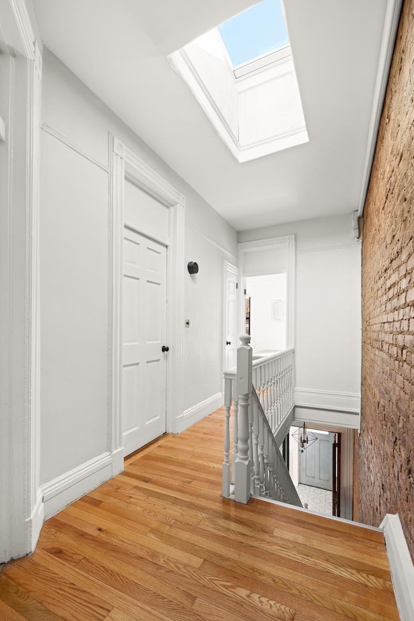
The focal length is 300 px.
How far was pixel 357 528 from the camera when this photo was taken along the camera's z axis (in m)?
1.60

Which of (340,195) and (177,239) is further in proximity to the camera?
(340,195)

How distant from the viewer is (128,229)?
2.54m

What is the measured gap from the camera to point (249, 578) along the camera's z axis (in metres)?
1.28

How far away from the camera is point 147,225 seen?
2.75 meters

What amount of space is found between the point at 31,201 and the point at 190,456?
2.18 meters

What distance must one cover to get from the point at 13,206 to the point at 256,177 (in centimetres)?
252

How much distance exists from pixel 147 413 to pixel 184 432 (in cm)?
58

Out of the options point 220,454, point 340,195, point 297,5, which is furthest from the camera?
point 340,195

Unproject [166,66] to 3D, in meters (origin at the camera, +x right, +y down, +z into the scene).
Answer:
(-0.25, -1.52, 1.88)

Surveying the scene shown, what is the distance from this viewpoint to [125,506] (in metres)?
1.80

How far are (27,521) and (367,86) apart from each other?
3.20 m

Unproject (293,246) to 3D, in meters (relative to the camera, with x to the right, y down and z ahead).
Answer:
(1.29, -0.95, 4.48)

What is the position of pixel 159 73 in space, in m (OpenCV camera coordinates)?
(-0.30, -1.51, 1.93)

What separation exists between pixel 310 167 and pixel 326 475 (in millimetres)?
7175

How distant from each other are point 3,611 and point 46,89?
2.49 m

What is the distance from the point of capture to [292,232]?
4.53m

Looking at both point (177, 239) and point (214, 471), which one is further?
point (177, 239)

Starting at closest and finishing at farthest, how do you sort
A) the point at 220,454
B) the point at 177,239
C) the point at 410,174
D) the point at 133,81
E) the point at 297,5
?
the point at 410,174, the point at 297,5, the point at 133,81, the point at 220,454, the point at 177,239

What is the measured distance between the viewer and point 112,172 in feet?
7.24

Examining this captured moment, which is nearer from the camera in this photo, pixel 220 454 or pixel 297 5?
pixel 297 5

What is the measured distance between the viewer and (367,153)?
2.50 m

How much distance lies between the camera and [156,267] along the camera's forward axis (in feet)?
9.50
